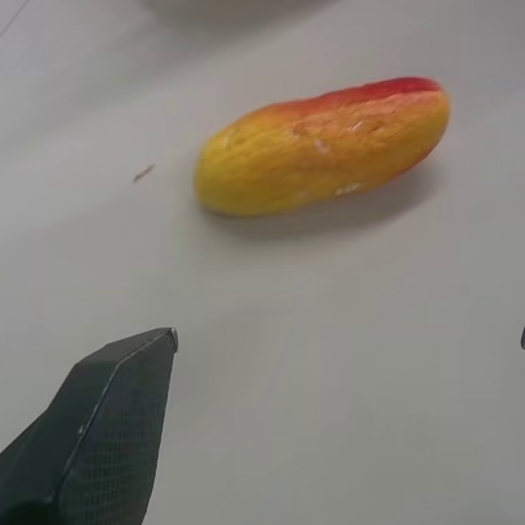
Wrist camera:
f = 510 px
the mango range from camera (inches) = 7.9
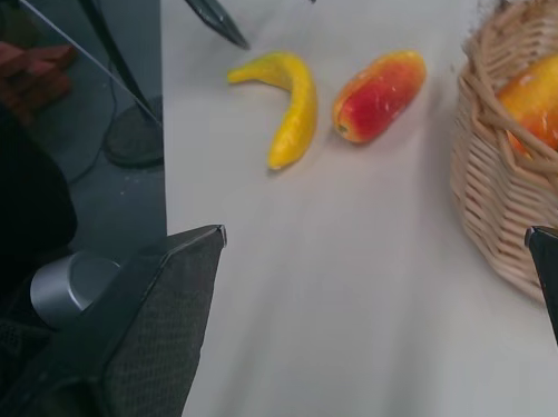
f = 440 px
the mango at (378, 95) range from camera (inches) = 12.7
